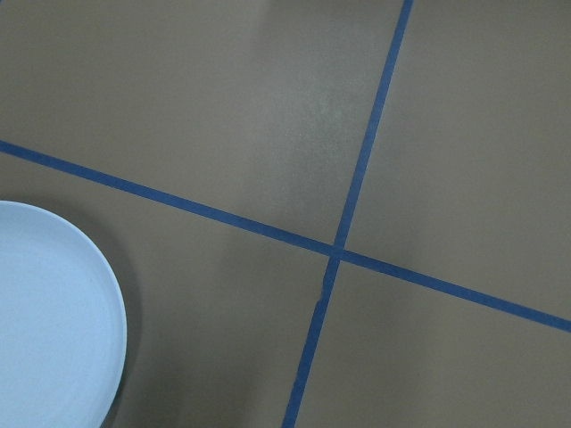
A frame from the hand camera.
If you measured from the camera, would the surface at 515,244 or the surface at 86,411 be closer? Answer in a sentence.
Answer: The surface at 86,411 is nearer.
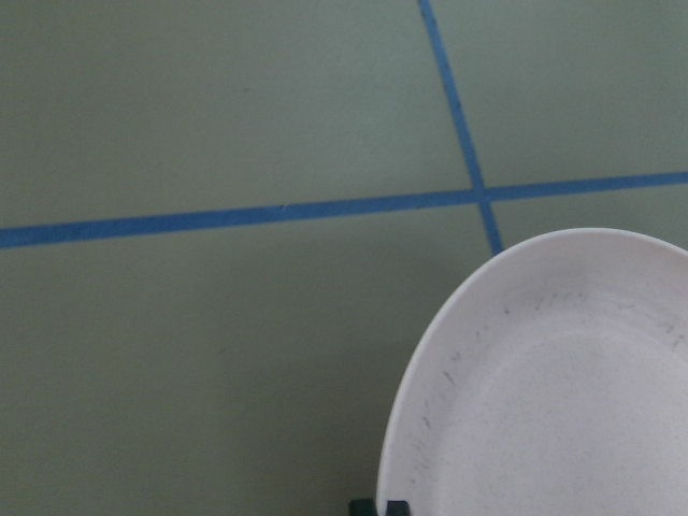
If you measured from the camera, would the surface at 296,255 or the surface at 676,112 be closer? Answer in a sentence.
Answer: The surface at 296,255 is nearer.
